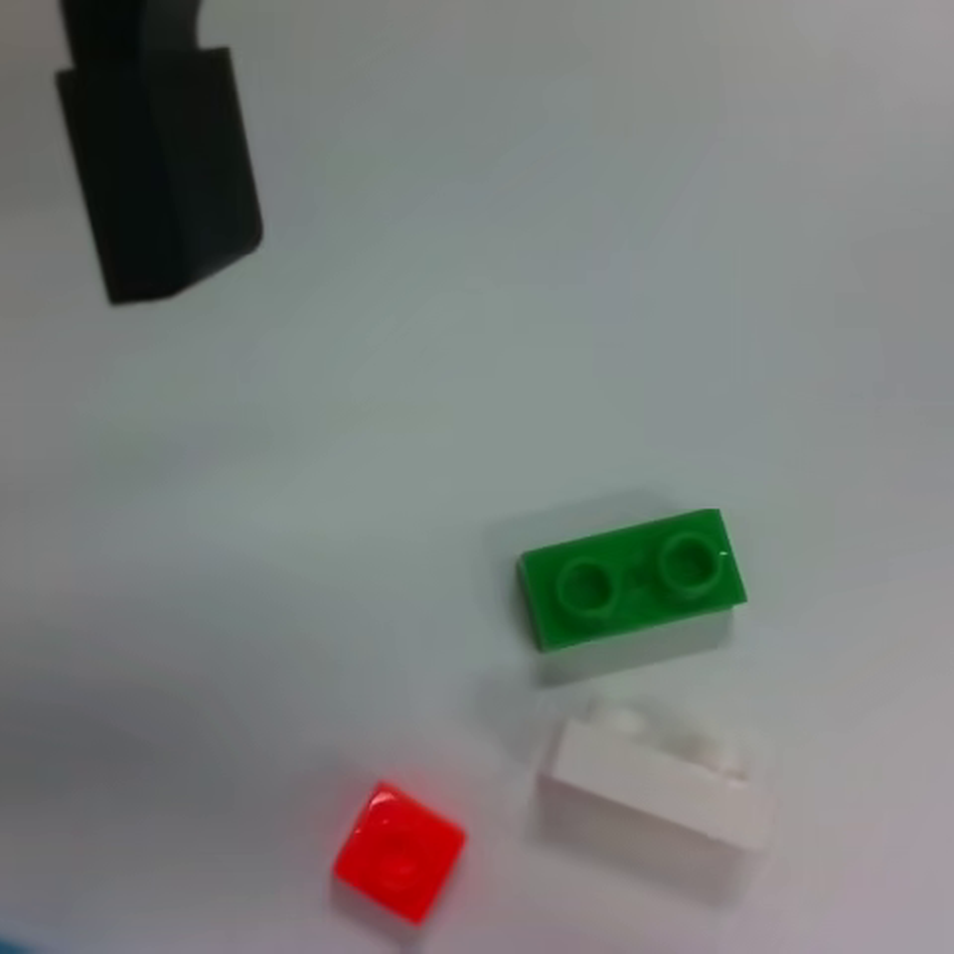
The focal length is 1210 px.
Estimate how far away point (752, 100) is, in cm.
20.8
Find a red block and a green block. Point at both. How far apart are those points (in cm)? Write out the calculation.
Red block: at (398, 855), depth ≈ 18.3 cm
Green block: at (664, 571), depth ≈ 18.5 cm
Gap across the image ≈ 5.9 cm
Depth gap = 18.5 - 18.3 = 0.2 cm
Distance = √(gap across the image² + depth gap²) = √(5.9² + 0.2²) = 5.9 cm
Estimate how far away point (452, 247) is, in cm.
20.7
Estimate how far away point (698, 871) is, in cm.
18.8
